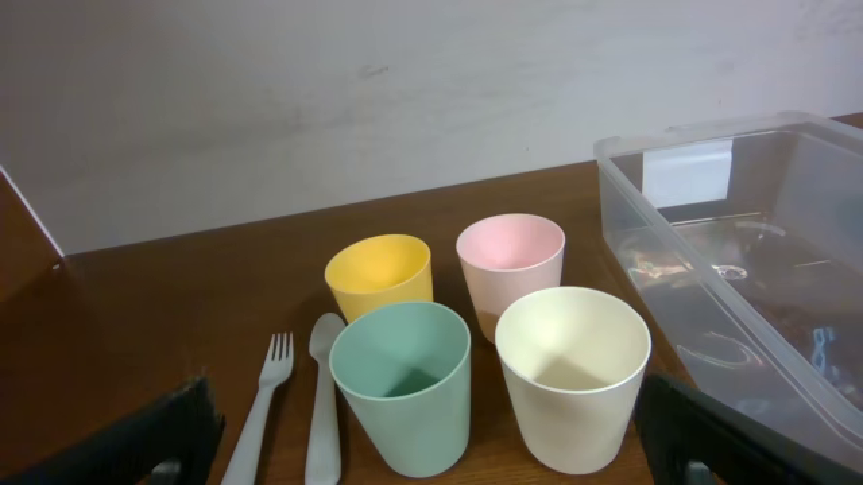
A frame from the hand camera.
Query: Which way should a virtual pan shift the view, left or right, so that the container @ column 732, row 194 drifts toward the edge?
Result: Left
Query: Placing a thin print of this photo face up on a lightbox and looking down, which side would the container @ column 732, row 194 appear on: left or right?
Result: Right
